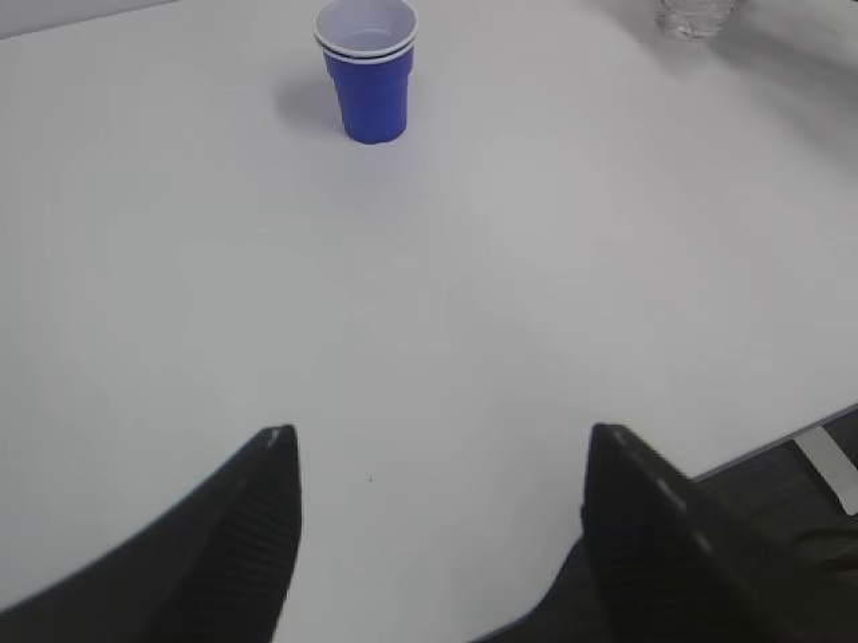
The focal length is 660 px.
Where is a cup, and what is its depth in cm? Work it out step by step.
Position in the image: (369, 81)
Endpoints: (327, 72), (410, 72)
Size in pixels = 410 - 327 = 83 px
True size ≈ 5.8 cm
Depth = focal length × true size / size in pixels = 660 × 5.8 / 83 = 46.1 cm
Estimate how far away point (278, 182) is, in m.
0.486
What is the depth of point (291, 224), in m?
0.463
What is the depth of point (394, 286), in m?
0.432
